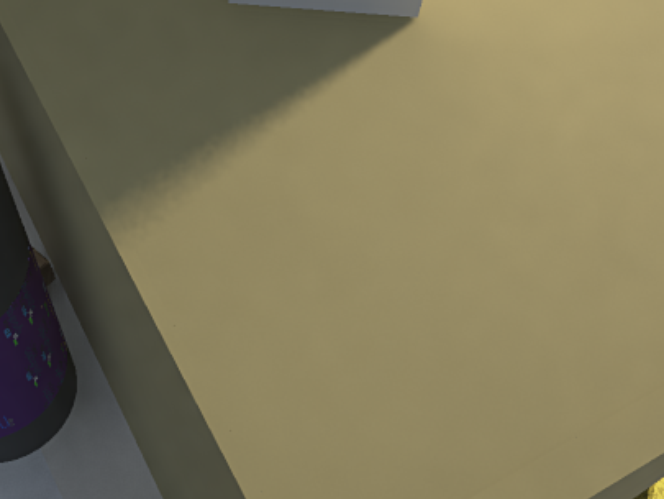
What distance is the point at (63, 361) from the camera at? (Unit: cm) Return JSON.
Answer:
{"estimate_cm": 48.8}
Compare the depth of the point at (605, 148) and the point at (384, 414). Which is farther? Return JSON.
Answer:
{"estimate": "point at (605, 148)"}
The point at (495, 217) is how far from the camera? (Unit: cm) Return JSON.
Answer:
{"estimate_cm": 25.8}
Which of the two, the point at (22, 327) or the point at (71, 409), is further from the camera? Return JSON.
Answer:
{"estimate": "point at (71, 409)"}
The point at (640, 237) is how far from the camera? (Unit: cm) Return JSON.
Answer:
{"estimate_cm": 25.9}
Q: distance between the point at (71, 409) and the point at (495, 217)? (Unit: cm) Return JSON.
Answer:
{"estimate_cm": 34.9}
